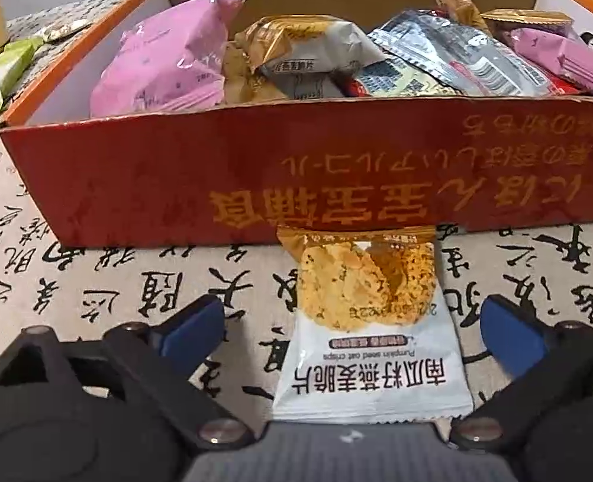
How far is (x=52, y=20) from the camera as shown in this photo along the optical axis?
52.5 centimetres

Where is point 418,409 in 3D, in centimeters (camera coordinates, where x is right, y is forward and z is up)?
(3.7, 13.1, -5.5)

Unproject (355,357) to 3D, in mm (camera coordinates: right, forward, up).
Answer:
(18, 135, -37)

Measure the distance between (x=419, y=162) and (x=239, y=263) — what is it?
8.3 centimetres

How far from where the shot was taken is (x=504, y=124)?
0.137 metres

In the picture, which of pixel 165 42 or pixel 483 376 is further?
pixel 165 42

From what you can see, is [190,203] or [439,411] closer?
[439,411]

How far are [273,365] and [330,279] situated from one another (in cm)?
3.6

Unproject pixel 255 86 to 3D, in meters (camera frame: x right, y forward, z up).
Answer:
(-0.021, 0.200, 0.072)

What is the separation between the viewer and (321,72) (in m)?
0.209

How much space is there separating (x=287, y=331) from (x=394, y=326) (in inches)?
1.62

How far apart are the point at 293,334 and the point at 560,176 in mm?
123

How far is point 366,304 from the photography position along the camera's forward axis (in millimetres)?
146

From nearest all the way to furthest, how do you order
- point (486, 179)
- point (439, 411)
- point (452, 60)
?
point (439, 411)
point (486, 179)
point (452, 60)

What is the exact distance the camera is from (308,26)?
189mm

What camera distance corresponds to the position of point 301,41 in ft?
0.633

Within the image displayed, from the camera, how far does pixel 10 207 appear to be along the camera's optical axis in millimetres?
225

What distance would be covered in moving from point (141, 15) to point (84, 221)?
170 mm

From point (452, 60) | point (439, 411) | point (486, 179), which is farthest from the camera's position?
point (452, 60)

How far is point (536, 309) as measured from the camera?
0.500ft

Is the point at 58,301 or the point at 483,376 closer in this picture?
the point at 483,376

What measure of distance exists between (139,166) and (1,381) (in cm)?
10.0

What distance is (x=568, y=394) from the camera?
0.067 meters
